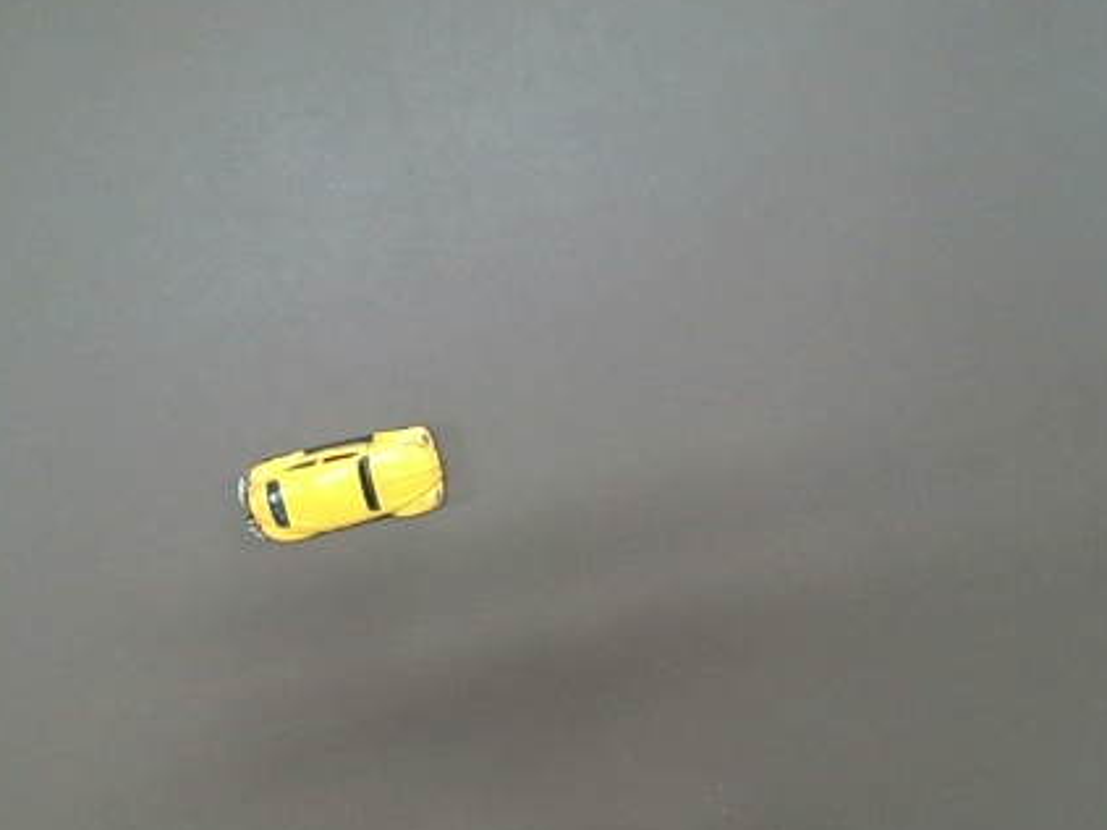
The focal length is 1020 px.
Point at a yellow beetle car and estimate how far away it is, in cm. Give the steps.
Position in the image: (299, 496)
Edges: (243, 506), (440, 464)
Apparent span = √((440 − 243)² + (506 − 464)²) = 201 px
Physical span ≈ 10.8 cm
Depth = focal length × physical span ÷ apparent span = 1020 × 10.8 ÷ 201 = 54.8 cm
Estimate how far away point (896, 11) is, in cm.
52.6
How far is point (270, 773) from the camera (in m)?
0.593
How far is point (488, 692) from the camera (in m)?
0.586
